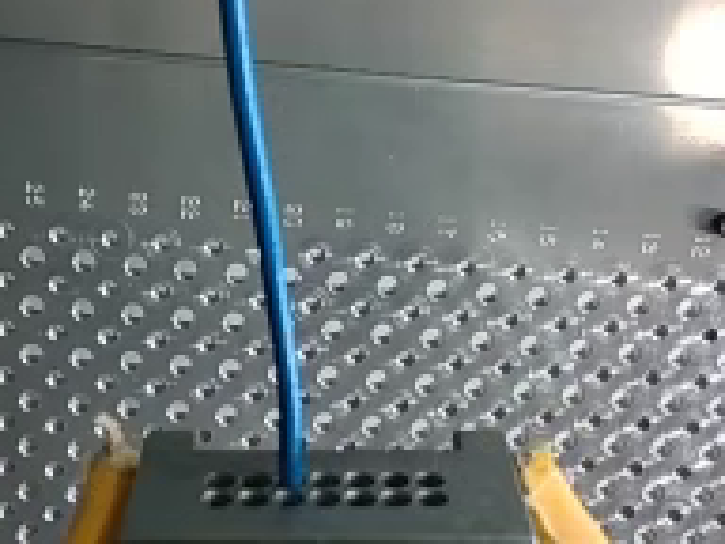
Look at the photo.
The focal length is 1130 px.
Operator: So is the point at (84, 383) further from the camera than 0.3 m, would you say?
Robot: yes
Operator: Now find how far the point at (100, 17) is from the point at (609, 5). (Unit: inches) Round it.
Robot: 7
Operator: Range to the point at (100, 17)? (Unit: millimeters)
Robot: 417
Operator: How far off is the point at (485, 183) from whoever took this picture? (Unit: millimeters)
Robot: 441
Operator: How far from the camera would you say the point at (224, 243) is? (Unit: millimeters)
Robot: 441
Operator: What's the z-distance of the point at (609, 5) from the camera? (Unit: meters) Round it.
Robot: 0.43
